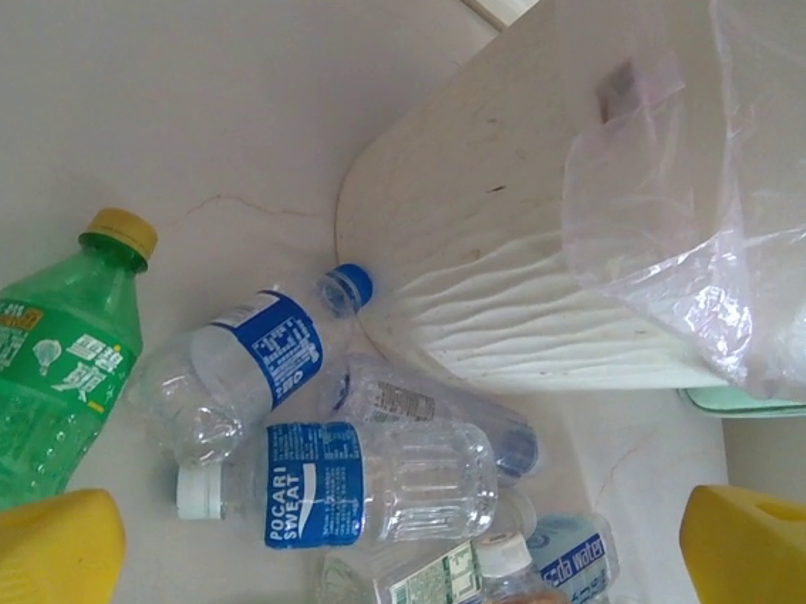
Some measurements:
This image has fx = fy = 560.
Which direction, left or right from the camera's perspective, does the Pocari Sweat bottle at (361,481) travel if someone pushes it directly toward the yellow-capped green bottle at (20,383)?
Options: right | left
left

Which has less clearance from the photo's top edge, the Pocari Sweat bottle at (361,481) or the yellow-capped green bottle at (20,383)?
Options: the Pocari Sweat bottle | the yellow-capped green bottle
the yellow-capped green bottle

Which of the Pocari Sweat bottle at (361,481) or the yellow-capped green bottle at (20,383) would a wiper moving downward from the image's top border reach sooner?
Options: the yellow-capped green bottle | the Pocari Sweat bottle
the yellow-capped green bottle

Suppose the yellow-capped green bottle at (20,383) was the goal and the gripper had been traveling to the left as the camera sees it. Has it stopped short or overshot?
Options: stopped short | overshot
stopped short

